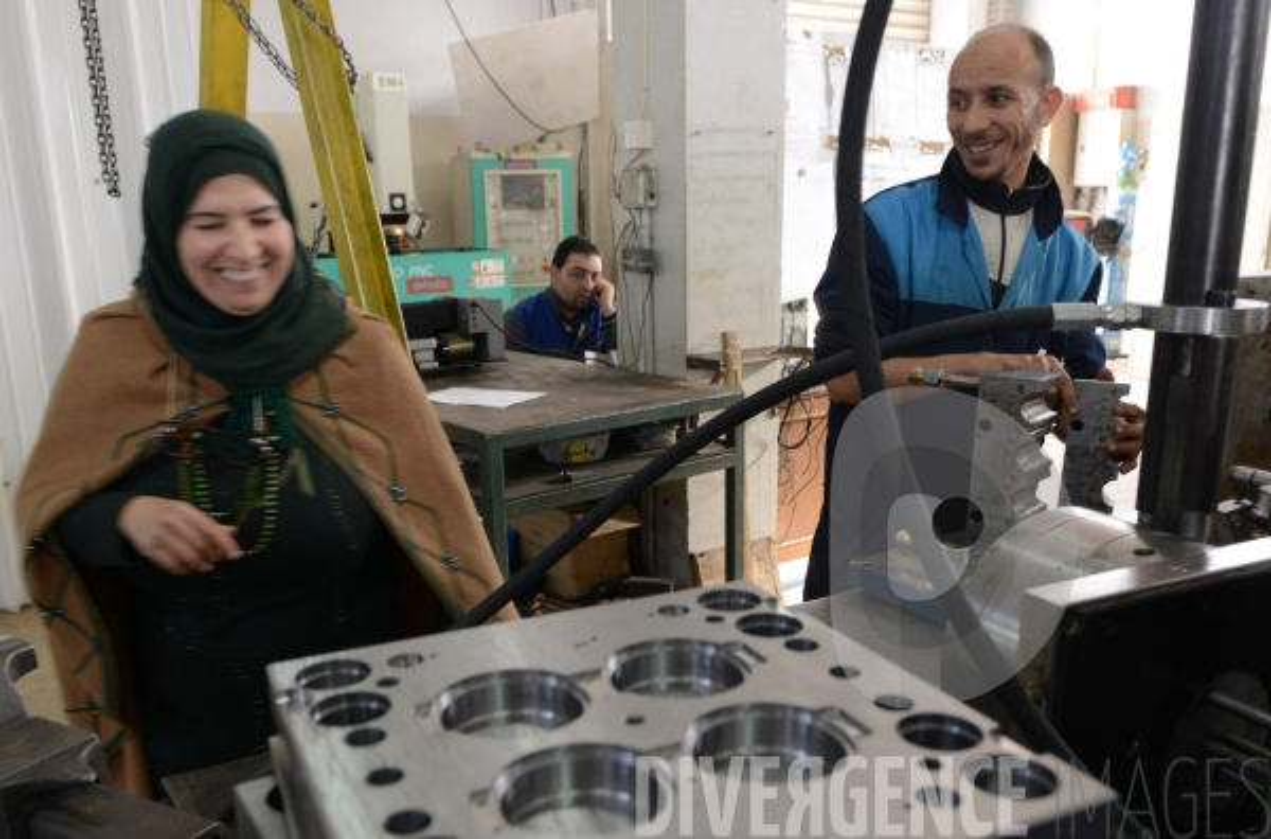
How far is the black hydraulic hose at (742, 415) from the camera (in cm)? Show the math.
Opposite edges: (458, 624), (1053, 309)
Real span ≈ 44.1 cm
Span in the image = √((1053 − 458)² + (624 − 309)²) = 673 px
Focal length ≈ 1010 px
Distance = focal length × real span ÷ span in the image = 1010 × 44.1 ÷ 673 = 66.2 cm
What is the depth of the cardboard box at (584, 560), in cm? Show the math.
Opposite edges: (513, 524), (639, 524)
Real span ≈ 34.1 cm
Span in the image = 639 − 513 = 126 px
Distance = focal length × real span ÷ span in the image = 1010 × 34.1 ÷ 126 = 273.3 cm
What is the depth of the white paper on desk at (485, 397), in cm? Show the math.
Opposite edges: (431, 392), (536, 398)
Real span ≈ 23.6 cm
Span in the image = √((536 − 431)² + (398 − 392)²) = 105 px
Distance = focal length × real span ÷ span in the image = 1010 × 23.6 ÷ 105 = 227.0 cm
